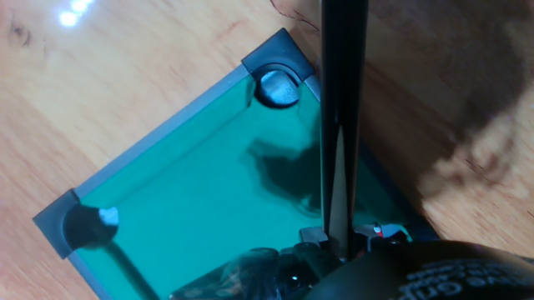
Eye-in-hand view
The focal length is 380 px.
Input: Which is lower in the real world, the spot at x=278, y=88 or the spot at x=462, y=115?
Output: It's the spot at x=462, y=115.
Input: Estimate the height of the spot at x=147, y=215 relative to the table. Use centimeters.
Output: It's 5.5 centimetres up.
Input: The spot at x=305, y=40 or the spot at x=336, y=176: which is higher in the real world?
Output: The spot at x=336, y=176 is higher.
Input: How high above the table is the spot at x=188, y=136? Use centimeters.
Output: Its height is 7.0 centimetres.
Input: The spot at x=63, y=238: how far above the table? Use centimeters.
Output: It's 7.4 centimetres up.
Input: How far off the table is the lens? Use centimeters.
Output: The camera is at 34.3 centimetres.
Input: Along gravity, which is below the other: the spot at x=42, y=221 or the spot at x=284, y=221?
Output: It's the spot at x=284, y=221.
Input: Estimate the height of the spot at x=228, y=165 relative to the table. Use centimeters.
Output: It's 5.3 centimetres up.
